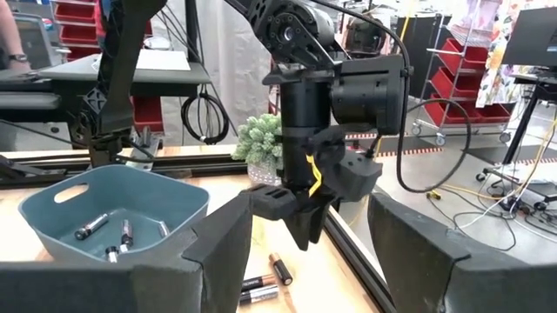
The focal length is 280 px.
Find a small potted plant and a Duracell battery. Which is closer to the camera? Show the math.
Small potted plant: at (258, 148), depth ~ 51.0 cm
Duracell battery: at (281, 270), depth ~ 36.3 cm
Depths: 36.3 < 51.0
Closer to the camera: Duracell battery
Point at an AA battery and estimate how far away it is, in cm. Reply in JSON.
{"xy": [91, 227], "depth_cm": 40.3}
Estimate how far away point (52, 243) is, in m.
0.326
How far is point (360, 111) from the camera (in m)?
0.280
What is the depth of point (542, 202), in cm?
221.0
